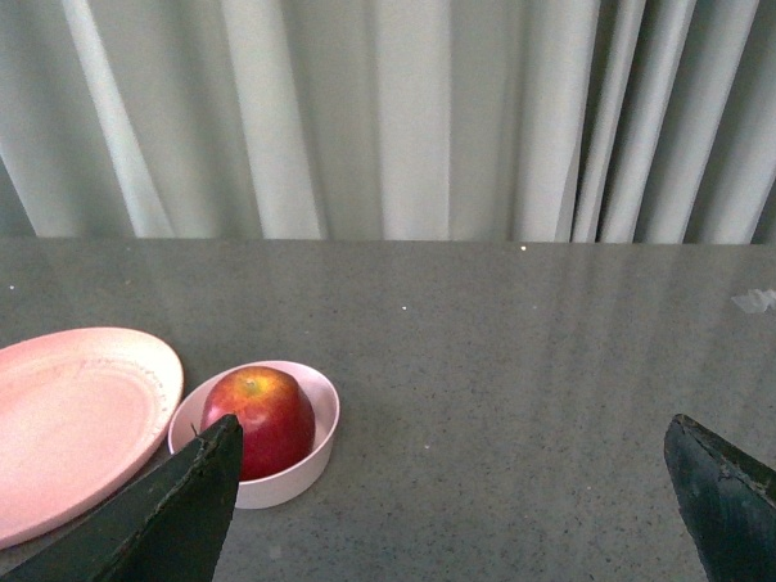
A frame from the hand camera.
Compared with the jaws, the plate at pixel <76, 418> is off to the left.
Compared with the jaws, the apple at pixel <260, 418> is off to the left.
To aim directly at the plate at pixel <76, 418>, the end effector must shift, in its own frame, down.
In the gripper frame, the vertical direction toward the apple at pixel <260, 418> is down.
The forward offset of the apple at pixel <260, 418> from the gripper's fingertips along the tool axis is 184 millimetres.
